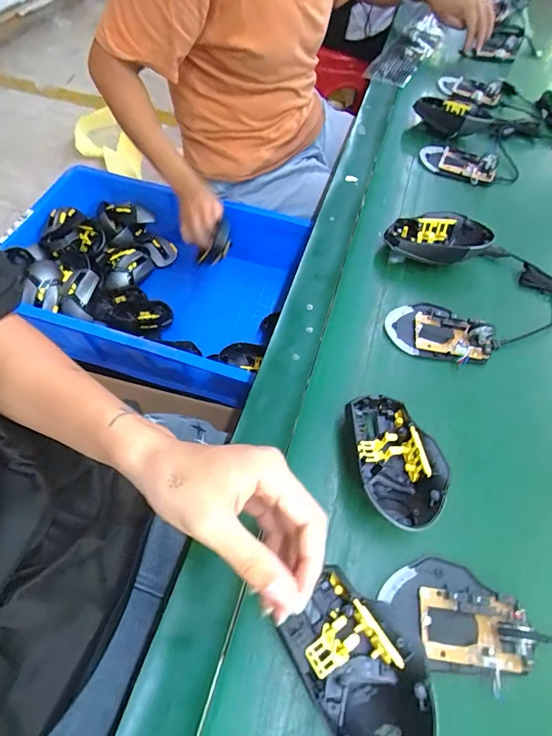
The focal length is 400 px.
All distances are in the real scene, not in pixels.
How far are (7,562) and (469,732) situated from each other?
348mm

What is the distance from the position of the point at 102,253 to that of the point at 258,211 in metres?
0.34

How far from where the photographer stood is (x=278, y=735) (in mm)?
262

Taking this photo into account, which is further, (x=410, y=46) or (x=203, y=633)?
(x=410, y=46)

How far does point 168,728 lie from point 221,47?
87.2 cm

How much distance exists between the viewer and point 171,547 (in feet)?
1.35

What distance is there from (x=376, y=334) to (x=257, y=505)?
9.52 inches

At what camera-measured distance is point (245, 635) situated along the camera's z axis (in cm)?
28.9

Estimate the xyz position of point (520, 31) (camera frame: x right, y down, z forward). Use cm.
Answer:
(48.1, -66.2, 78.5)

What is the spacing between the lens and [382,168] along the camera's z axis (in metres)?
0.61

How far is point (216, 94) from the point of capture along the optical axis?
73.2cm

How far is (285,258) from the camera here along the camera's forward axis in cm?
86.7

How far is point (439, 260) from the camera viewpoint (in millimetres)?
460

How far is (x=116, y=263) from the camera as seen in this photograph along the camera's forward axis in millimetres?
851

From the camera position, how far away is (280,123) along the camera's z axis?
2.534 feet

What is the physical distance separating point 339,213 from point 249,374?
0.886 ft

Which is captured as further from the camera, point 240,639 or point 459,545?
point 459,545

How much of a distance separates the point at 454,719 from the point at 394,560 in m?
0.12

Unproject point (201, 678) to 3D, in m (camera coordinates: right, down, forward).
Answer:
(-0.051, 0.212, 0.272)

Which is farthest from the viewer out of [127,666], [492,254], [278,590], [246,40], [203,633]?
[246,40]

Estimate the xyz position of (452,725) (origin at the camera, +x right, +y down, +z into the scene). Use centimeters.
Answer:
(13.2, 26.7, 29.7)

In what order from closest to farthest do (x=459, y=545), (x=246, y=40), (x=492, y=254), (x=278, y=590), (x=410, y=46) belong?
1. (x=278, y=590)
2. (x=459, y=545)
3. (x=492, y=254)
4. (x=246, y=40)
5. (x=410, y=46)

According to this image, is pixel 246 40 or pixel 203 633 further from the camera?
pixel 246 40
